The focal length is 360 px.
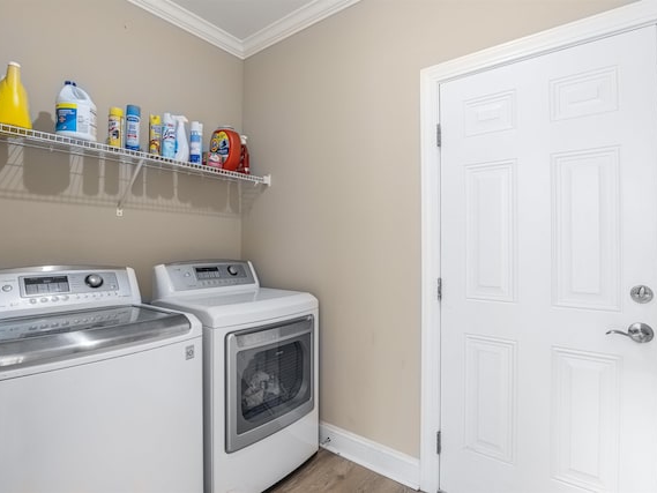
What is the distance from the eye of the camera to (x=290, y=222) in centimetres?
237

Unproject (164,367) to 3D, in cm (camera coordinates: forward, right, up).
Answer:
(135, -62, -46)

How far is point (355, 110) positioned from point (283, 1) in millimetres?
835

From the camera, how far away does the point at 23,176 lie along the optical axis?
1.68 meters

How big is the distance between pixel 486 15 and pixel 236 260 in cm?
193

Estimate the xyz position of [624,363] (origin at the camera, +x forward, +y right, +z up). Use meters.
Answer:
(1.37, 1.09, -0.43)

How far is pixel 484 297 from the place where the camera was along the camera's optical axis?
66.1 inches

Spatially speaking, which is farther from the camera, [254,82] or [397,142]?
[254,82]

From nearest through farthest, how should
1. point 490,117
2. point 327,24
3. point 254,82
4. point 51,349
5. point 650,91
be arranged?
1. point 51,349
2. point 650,91
3. point 490,117
4. point 327,24
5. point 254,82

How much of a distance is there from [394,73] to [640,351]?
1613mm

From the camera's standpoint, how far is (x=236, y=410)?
5.28ft

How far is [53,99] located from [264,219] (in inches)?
51.8

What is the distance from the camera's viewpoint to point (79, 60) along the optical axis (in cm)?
186

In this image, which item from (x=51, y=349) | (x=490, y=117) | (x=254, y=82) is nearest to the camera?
(x=51, y=349)

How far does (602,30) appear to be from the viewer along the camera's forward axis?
4.56 feet

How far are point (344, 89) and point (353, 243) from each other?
90 centimetres

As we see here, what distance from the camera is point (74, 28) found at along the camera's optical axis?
6.03 feet

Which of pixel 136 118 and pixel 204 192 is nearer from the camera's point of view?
pixel 136 118

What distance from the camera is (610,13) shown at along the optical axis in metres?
1.37

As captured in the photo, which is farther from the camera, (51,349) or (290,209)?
(290,209)

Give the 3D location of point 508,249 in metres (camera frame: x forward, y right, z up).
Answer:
(1.62, 0.79, -0.02)

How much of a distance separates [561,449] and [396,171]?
4.60 feet

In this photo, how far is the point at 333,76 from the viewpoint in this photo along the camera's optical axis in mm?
2177
